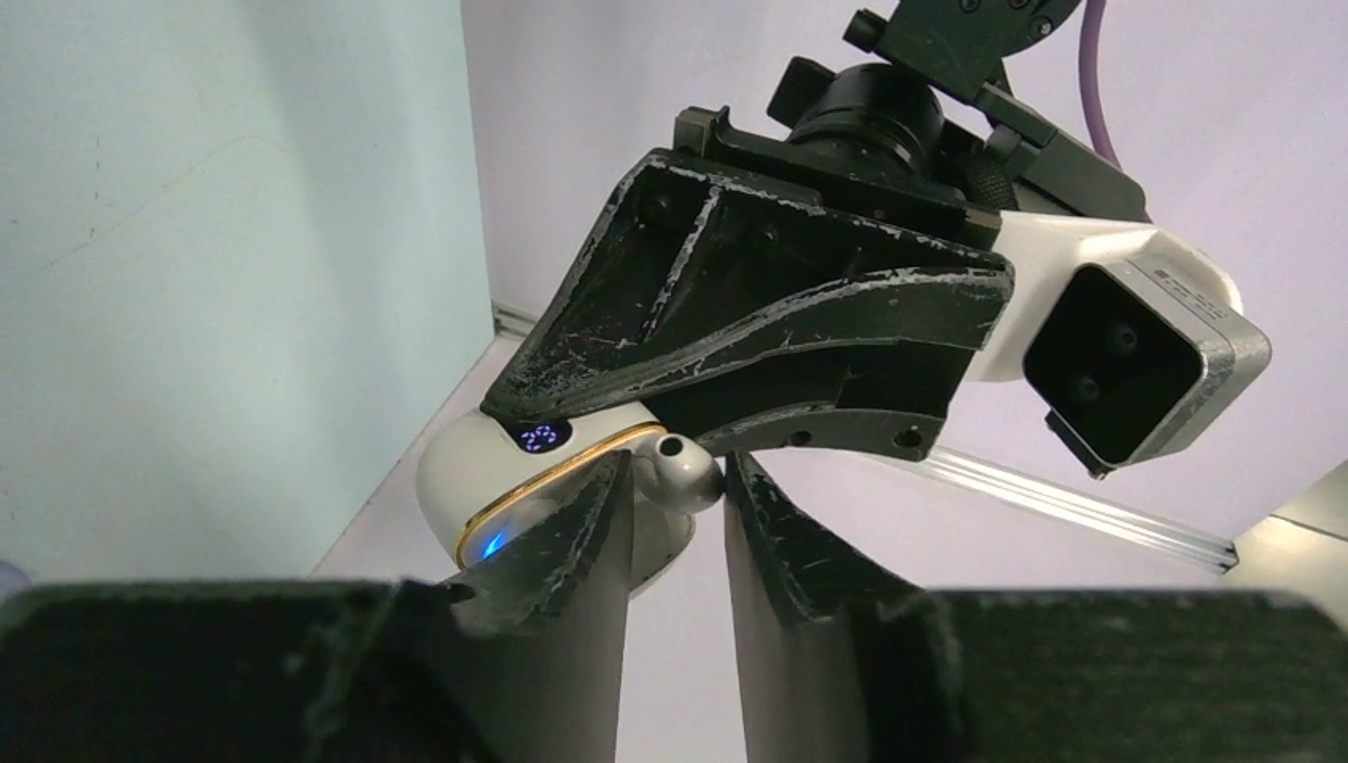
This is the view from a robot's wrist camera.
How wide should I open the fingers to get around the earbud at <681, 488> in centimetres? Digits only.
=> 1.8
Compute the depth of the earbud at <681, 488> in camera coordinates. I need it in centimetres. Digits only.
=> 14.0
